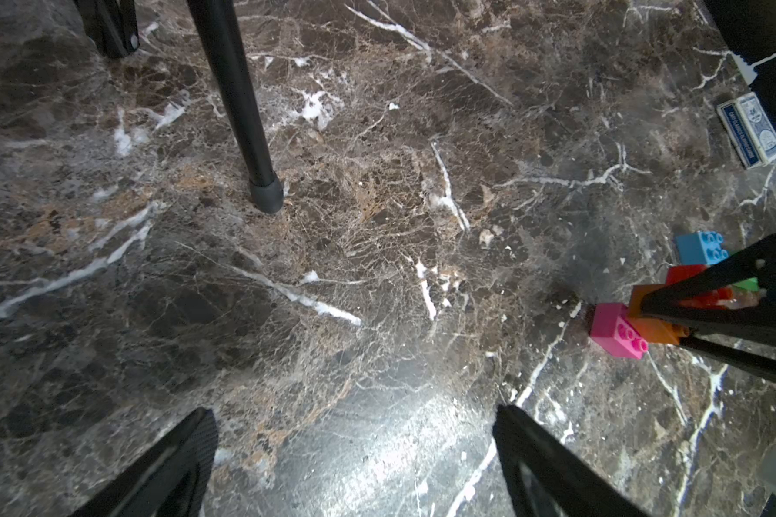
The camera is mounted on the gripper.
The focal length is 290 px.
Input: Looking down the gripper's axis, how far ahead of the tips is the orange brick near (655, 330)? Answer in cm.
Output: 11 centimetres forward.
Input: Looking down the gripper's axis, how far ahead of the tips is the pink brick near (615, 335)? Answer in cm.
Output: 12 centimetres forward.
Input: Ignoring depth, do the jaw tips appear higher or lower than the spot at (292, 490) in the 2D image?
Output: In the 2D image, the jaw tips appear higher than the spot at (292, 490).
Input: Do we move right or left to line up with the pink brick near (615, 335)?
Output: Right for the pink brick near (615, 335).
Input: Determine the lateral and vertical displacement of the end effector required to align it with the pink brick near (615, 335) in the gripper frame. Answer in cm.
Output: Aligning the claw with the pink brick near (615, 335) in the tool frame takes 21 centimetres to the right and 7 centimetres down.
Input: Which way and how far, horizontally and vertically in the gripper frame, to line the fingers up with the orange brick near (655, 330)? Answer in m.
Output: Shift 0.23 metres to the right and 0.06 metres down.
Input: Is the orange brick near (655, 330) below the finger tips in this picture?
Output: No.
